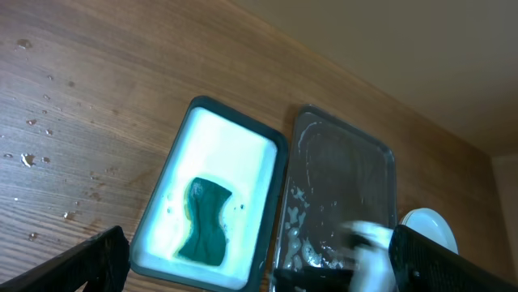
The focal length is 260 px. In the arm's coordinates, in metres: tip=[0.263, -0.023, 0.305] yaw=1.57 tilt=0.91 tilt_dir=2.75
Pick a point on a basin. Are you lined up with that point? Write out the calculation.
Basin: pixel (242, 139)
Going straight down, the gripper lands at: (156, 244)
Gap right in the image ≈ 0.119 m
Gap up in the image ≈ 0.176 m
Image right, in the arm's axes = (cos(yaw), sin(yaw)) = (cos(1.57), sin(1.57)) = (0.001, 1.000)
Image up, in the arm's axes = (-sin(yaw), cos(yaw)) = (-1.000, 0.001)
Move = gap right · image right + gap up · image up = 0.119 · (0.001, 1.000) + 0.176 · (-1.000, 0.001) = (-0.176, 0.119) m
Goal = tip + move = (0.263, -0.023) + (-0.176, 0.119) = (0.087, 0.096) m
Length of the move = √((-0.176)² + 0.119²) = 0.212 m
Lined up (within 0.02 m)? 0.212 ≥ 0.02, so no
